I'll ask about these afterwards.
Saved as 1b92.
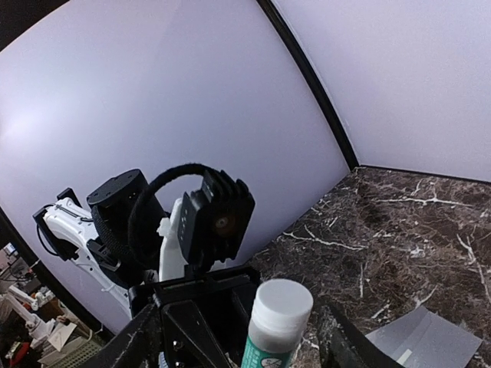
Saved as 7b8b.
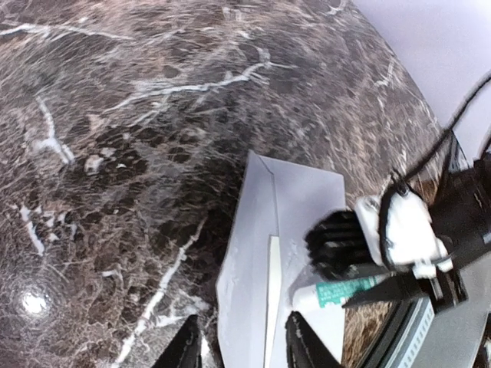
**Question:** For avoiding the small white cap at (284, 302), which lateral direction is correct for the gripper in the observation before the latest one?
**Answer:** Left.

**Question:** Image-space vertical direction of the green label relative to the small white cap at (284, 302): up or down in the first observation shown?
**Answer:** Down.

